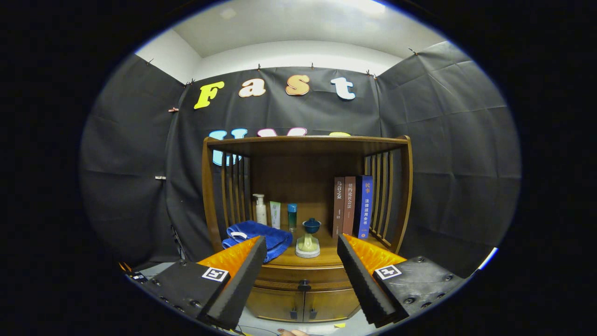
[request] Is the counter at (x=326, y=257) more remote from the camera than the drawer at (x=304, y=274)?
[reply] Yes
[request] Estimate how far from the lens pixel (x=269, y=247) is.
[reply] 374 millimetres, roughly.
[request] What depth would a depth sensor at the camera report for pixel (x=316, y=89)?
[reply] The depth is 1140 millimetres.
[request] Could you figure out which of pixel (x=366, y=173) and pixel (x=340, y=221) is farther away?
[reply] I think pixel (x=366, y=173).
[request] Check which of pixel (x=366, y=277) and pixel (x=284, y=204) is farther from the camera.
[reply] Pixel (x=284, y=204) sits farther back.
